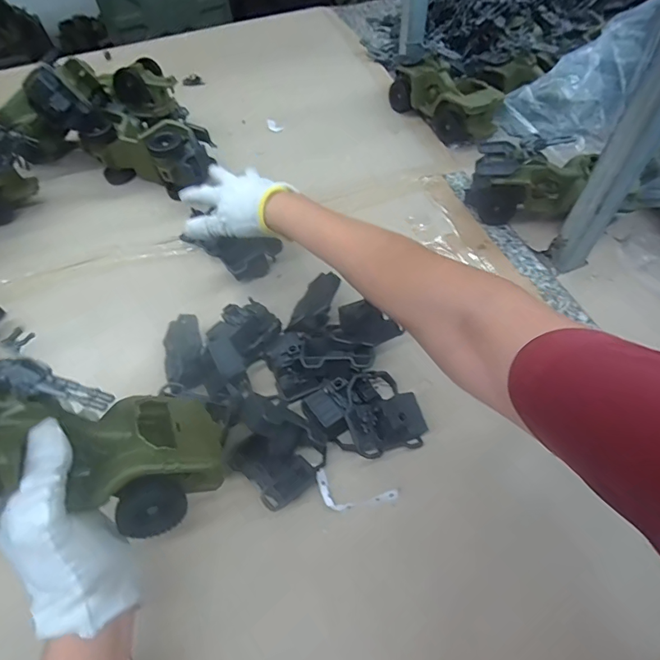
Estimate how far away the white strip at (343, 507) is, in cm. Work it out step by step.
Edge pixels: (316, 474), (398, 498)
Actual size ≈ 7.3 cm
Size in the image = √((398 - 316)² + (498 - 474)²) = 85 px
Focal length ≈ 420 px
Depth = focal length × actual size / size in the image = 420 × 7.3 / 85 = 36.1 cm
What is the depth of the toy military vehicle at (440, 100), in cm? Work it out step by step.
Edge pixels: (395, 76), (496, 129)
Actual size ≈ 17.5 cm
Size in the image = √((496 - 395)² + (129 - 76)²) = 114 px
Depth = focal length × actual size / size in the image = 420 × 17.5 / 114 = 64.5 cm
